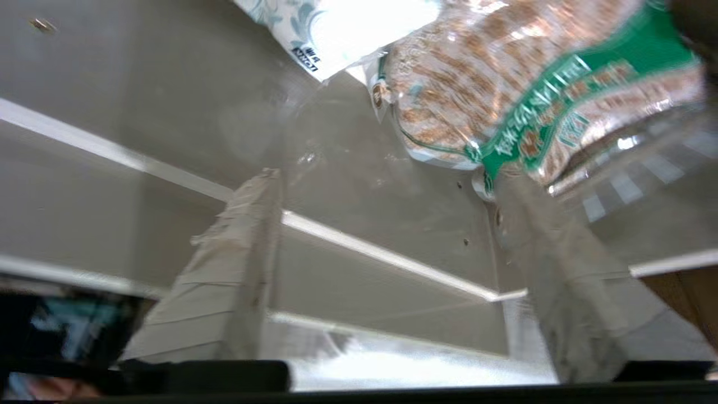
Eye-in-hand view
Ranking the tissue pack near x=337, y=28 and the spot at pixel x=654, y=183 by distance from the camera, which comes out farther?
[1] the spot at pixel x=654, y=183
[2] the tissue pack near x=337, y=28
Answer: 1
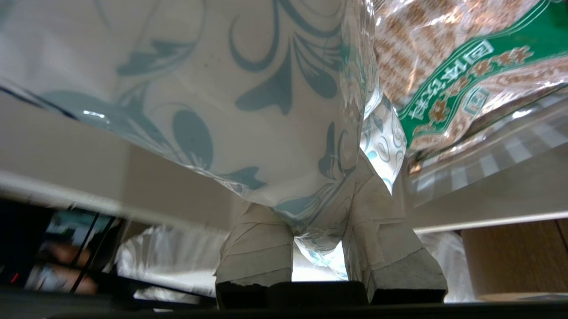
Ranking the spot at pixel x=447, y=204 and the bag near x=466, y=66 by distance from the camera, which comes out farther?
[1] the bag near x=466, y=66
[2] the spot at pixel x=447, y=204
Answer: 2
